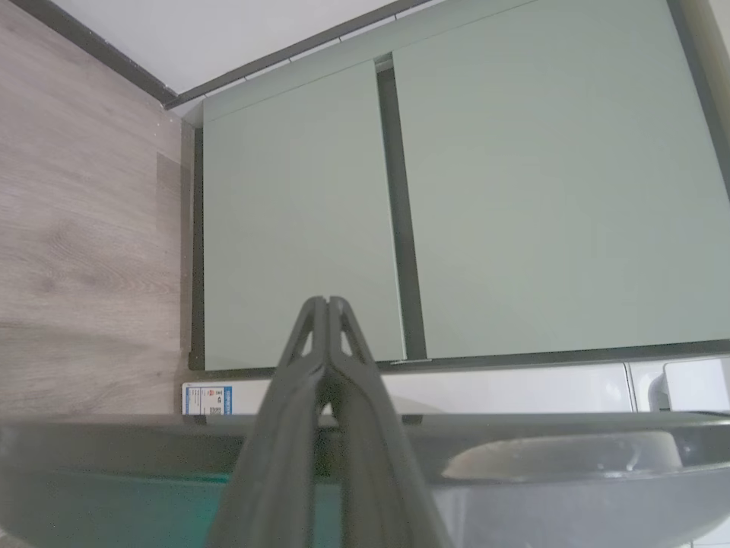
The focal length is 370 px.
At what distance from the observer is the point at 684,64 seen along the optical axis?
456 mm

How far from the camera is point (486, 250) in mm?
512

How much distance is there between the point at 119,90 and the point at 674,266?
94.0 cm

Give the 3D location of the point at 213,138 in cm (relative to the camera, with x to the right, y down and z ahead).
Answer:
(-31.0, -27.6, 73.1)

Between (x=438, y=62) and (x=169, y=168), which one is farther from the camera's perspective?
(x=169, y=168)

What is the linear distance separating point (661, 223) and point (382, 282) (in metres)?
0.344

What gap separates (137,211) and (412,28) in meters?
0.607

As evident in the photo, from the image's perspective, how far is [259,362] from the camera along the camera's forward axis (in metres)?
0.616

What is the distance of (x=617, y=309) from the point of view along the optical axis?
0.449 m

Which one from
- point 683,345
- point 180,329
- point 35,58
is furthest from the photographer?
point 180,329

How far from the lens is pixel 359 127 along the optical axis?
24.12 inches

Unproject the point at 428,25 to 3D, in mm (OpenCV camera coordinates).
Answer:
(102, -401, 592)

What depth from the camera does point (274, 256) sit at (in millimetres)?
634

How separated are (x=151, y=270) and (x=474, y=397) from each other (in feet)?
2.065

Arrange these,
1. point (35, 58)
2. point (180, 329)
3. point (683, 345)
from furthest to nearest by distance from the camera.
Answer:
point (180, 329) → point (35, 58) → point (683, 345)

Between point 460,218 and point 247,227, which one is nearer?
point 460,218

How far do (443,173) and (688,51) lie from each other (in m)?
0.328

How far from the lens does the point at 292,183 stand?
25.35 inches

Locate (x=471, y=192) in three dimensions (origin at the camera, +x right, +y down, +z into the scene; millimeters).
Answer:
(148, -114, 530)

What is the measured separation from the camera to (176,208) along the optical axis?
31.24 inches

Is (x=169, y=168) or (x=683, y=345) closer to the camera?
(x=683, y=345)

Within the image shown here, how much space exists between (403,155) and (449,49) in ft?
0.584

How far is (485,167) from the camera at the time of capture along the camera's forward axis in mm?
528
